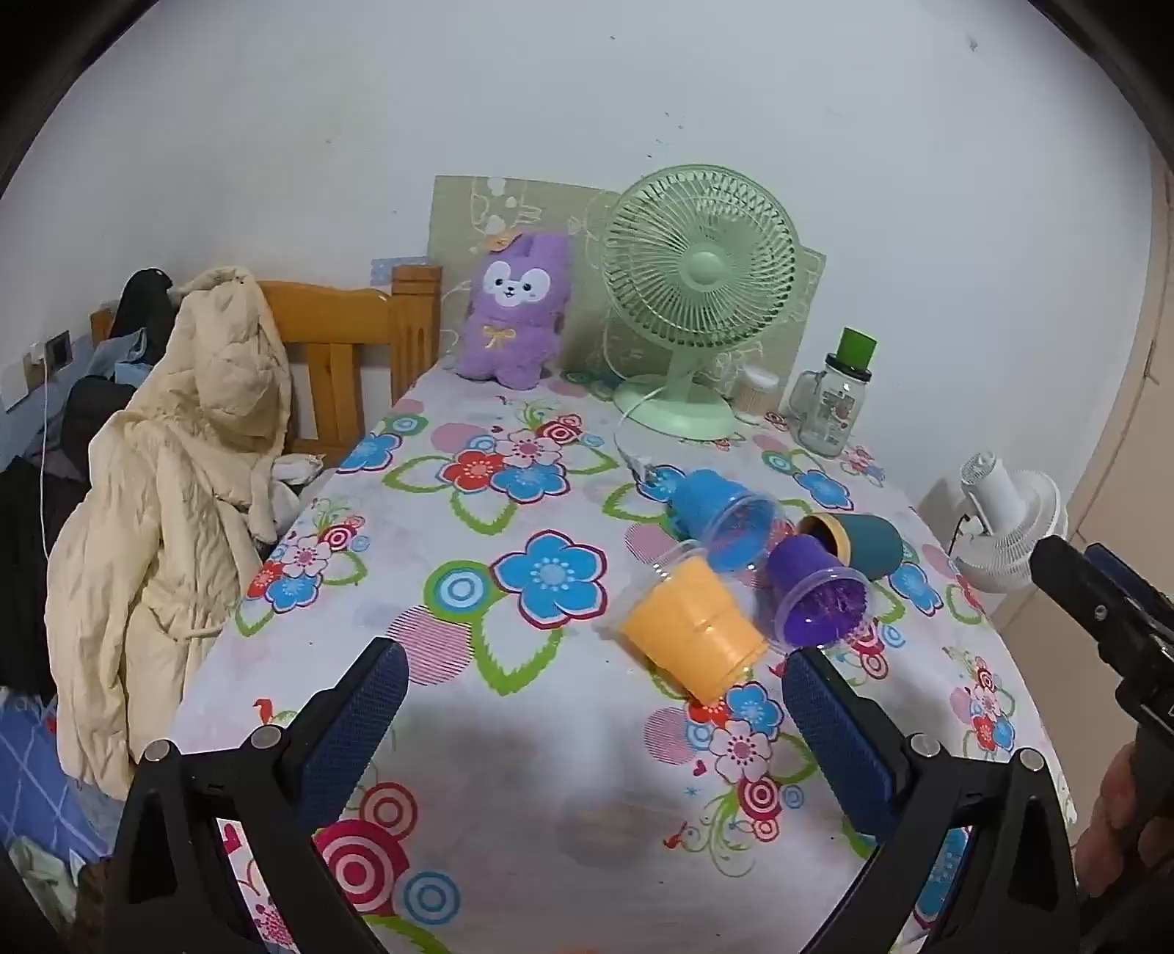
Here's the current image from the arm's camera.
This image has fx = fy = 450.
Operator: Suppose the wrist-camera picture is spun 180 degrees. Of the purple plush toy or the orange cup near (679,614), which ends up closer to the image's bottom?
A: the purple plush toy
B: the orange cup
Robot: A: the purple plush toy
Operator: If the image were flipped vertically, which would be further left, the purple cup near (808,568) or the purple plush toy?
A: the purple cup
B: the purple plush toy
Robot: B: the purple plush toy
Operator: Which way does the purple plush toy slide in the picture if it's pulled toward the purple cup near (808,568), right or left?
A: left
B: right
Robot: B: right
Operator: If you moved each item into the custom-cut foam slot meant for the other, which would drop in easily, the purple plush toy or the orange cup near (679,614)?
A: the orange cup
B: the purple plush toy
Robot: A: the orange cup
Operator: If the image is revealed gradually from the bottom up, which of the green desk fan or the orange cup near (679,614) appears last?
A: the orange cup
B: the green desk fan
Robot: B: the green desk fan
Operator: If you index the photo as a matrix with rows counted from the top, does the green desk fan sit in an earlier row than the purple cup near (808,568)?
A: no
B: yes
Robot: B: yes
